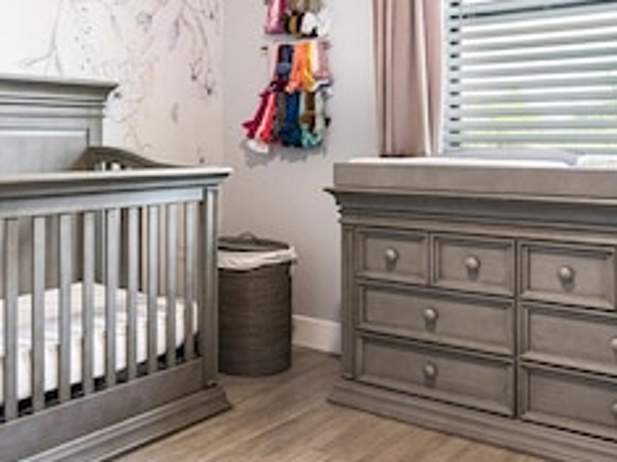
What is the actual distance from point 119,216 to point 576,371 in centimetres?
142

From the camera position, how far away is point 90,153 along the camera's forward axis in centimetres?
287

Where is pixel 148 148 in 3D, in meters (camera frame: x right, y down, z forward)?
(-0.73, -0.38, 3.28)

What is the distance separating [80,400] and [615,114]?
2.00m

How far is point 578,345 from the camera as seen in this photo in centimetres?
235

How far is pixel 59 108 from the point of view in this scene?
9.07ft

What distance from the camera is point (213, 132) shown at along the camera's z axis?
143 inches

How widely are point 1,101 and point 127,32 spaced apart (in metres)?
0.76

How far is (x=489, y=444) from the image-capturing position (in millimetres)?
2467

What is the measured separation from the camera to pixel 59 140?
2.78 meters

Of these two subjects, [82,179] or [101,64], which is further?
[101,64]

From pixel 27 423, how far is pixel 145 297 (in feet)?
1.89

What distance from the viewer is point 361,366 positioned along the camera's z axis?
2759mm

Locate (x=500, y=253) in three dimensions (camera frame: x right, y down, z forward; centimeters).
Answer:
(58, 5, 244)

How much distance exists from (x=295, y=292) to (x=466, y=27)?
140 centimetres

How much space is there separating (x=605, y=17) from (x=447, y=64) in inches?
23.3

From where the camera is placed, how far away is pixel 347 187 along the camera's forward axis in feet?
8.74

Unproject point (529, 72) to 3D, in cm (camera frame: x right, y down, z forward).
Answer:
(81, -61, 287)

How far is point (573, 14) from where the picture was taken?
275 centimetres
